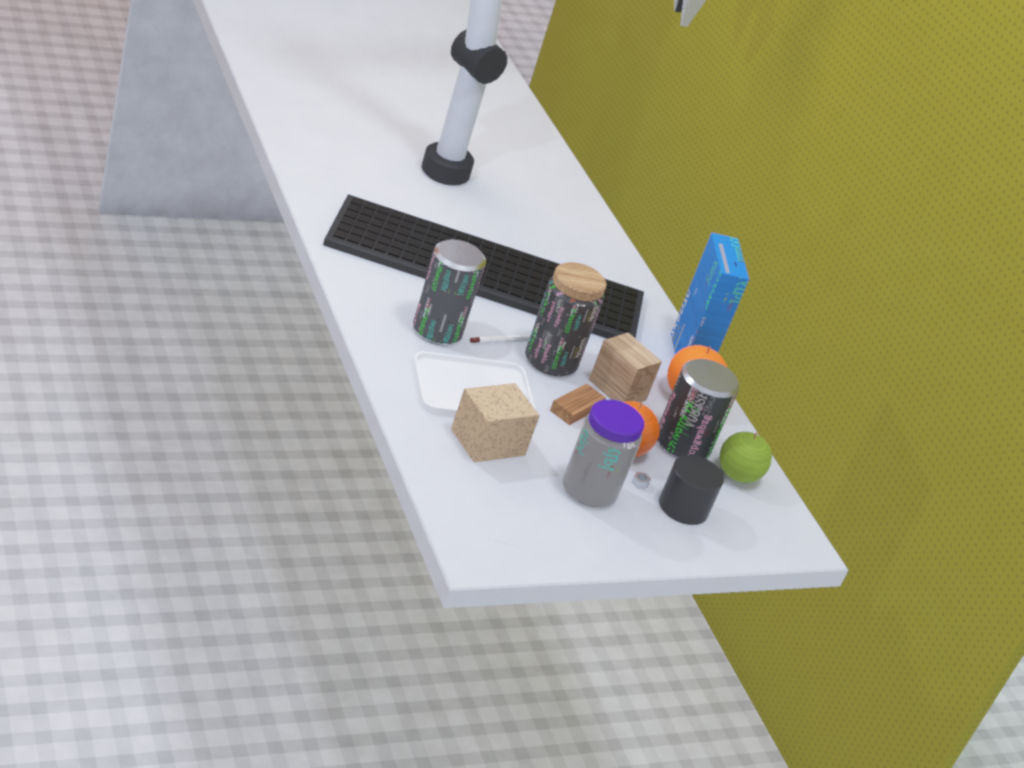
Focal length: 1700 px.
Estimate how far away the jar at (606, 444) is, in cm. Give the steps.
Actual span ≈ 12.6 cm
Edge pixels: (584, 504), (623, 402)
Span in pixels = sqrt((623 - 584)^2 + (504 - 402)^2) = 109 px
Depth = focal length * actual span / span in pixels = 1700 * 12.6 / 109 = 196.5 cm
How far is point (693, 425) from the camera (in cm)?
205.4
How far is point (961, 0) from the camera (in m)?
2.33
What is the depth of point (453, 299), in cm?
209.8
